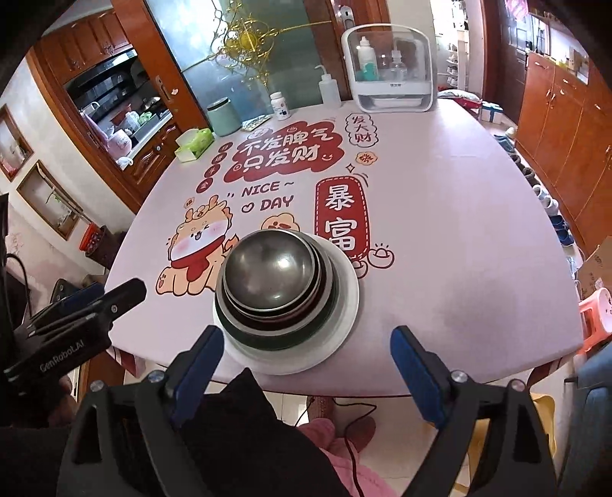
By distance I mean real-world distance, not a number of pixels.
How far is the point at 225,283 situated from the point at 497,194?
533mm

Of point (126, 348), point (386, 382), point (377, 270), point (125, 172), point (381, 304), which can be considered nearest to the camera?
point (386, 382)

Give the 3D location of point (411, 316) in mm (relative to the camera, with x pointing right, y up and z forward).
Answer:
(144, -73, 294)

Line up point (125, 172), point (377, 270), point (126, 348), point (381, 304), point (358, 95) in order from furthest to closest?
point (125, 172) > point (358, 95) > point (126, 348) > point (377, 270) > point (381, 304)

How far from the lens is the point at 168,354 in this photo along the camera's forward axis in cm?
35.0

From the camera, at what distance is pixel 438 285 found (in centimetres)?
30.4

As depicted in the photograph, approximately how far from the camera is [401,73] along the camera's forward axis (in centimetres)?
47.7

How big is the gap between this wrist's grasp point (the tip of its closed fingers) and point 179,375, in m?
0.076

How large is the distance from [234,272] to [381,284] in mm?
207

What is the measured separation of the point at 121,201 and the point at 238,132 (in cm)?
109.3

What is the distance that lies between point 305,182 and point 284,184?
0.051 metres

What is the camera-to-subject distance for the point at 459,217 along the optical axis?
0.350 m

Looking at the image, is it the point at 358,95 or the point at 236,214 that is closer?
the point at 236,214

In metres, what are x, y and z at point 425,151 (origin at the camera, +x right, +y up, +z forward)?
(0.281, 0.264, 0.457)

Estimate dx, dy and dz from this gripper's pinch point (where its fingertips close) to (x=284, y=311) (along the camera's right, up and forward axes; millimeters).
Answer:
(-27, -16, 125)

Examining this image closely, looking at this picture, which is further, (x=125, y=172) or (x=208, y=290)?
(x=125, y=172)

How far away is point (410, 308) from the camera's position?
0.983 ft

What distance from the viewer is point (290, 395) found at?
935 millimetres

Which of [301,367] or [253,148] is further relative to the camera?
[253,148]

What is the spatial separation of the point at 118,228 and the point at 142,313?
1.502 meters

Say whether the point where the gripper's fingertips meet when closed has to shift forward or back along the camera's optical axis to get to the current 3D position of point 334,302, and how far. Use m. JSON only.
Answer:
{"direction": "forward", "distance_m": 0.166}

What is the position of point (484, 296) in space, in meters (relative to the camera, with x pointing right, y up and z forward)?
(0.264, -0.050, 0.273)

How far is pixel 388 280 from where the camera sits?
33.0 cm

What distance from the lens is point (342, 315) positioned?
301mm

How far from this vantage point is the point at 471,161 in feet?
1.353

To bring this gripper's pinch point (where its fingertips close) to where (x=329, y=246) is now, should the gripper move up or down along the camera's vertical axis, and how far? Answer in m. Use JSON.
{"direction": "up", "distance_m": 0.063}

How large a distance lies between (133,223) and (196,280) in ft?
1.504
